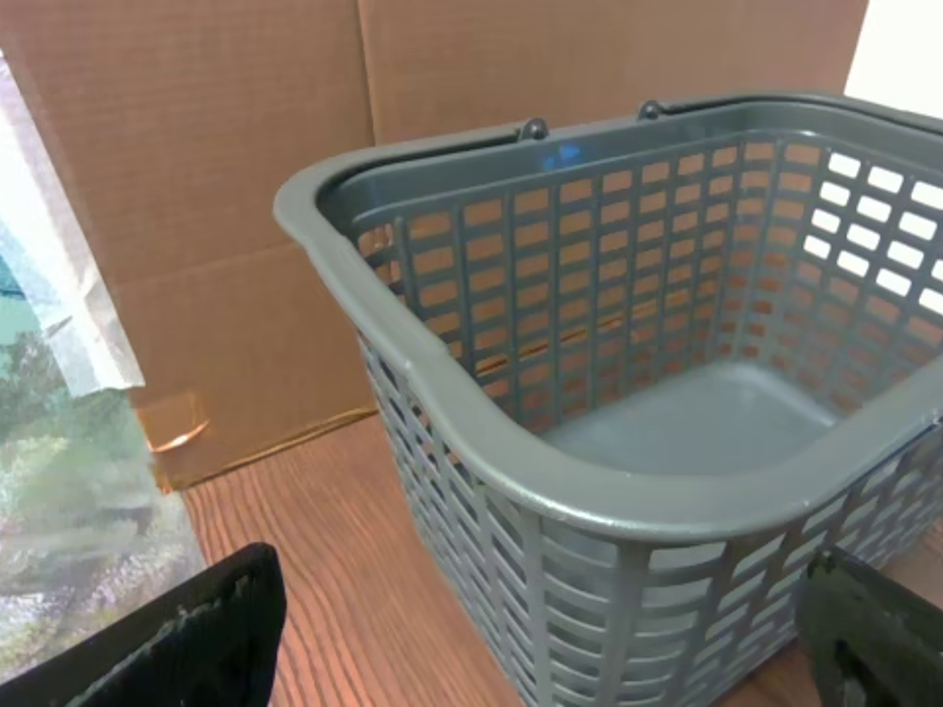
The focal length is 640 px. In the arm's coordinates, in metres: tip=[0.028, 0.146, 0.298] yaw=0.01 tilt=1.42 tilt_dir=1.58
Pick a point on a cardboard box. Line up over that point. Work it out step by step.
Cardboard box: pixel (193, 99)
Where the gripper would land: (525, 689)
Offset right in the image ≈ -0.211 m
Offset up in the image ≈ 0.345 m
Image right, in the arm's axes = (cos(yaw), sin(yaw)) = (cos(0.01), sin(0.01)) = (1.000, 0.010)
Image up, in the arm's axes = (-sin(yaw), cos(yaw)) = (-0.010, 1.000)
Move = offset right · image right + offset up · image up = -0.211 · (1.000, 0.010) + 0.345 · (-0.010, 1.000) = (-0.214, 0.343) m
Goal = tip + move = (0.028, 0.146) + (-0.214, 0.343) = (-0.186, 0.489) m
Distance to move = √((-0.214)² + 0.343²) = 0.404 m
Lined up before moving (within 0.02 m)? 0.404 ≥ 0.02, so no
